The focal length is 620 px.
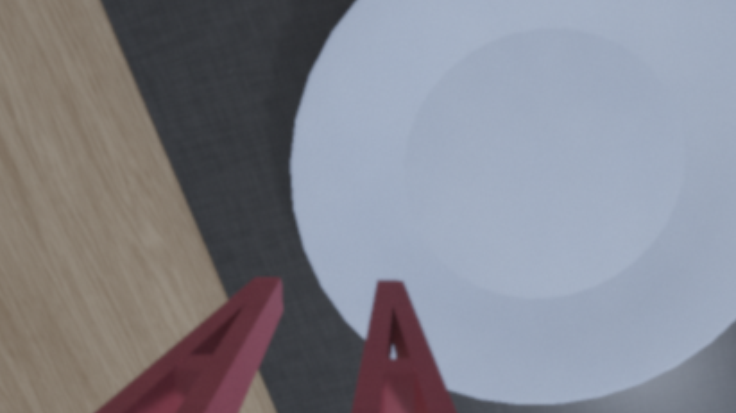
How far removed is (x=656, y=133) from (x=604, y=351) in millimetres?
126

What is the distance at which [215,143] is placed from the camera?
1.096 ft

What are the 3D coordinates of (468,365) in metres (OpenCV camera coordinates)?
(0.057, 0.089, 0.348)

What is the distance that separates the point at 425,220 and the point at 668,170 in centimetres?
13.4

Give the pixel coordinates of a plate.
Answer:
(556, 149)

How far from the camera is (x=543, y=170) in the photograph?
322 mm

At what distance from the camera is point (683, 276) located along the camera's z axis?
1.080 feet

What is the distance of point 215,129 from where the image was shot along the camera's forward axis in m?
0.33

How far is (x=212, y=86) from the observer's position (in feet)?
1.06

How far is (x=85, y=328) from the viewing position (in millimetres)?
1434

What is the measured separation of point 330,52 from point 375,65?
0.92 inches

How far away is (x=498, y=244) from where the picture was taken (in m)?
0.34

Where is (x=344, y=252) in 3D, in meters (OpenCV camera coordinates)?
(-0.012, 0.024, 0.330)

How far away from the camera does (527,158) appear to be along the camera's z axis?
1.051 feet
